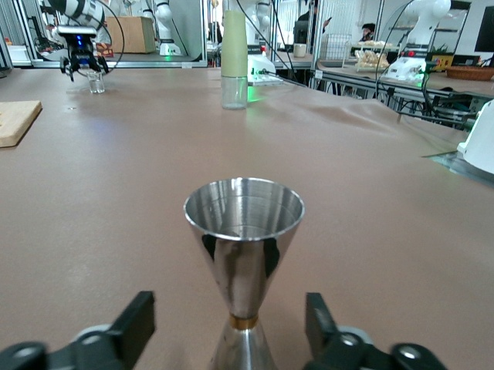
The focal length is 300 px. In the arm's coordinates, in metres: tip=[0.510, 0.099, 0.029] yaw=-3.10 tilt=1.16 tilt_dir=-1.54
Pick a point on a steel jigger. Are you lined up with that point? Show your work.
Steel jigger: at (244, 230)
Where the gripper would land if lowered vertically: (231, 307)
Error right in the picture: about 0.007 m
Error up in the picture: about 0.027 m
Picture right, in the arm's axes = (cos(yaw), sin(yaw)) = (cos(-3.10), sin(-3.10)) = (-0.999, -0.042)
Picture up, in the arm's axes = (-sin(yaw), cos(yaw)) = (0.042, -0.999)
Move = error right * picture right + error up * picture up = 0.007 * (-0.999, -0.042) + 0.027 * (0.042, -0.999) = (-0.006, -0.027) m
Goal = tip + move = (0.510, 0.099) + (-0.006, -0.027) = (0.504, 0.072) m
Distance to move = sqrt((-0.006)^2 + (-0.027)^2) = 0.028 m
Lined up (within 0.02 m)? 0.028 >= 0.02, so no
